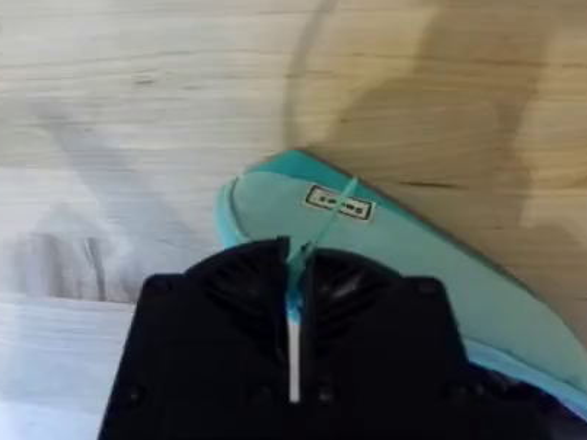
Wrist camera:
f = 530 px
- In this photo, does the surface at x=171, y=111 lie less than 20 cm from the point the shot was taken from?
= no
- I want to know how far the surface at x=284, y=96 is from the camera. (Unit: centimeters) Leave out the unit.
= 30.1
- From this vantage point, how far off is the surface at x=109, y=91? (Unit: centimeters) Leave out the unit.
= 32.2
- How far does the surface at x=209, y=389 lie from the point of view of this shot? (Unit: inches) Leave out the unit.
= 4.4
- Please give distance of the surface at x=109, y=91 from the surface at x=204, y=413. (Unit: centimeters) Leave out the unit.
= 26.3
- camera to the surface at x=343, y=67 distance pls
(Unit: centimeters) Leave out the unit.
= 29.0
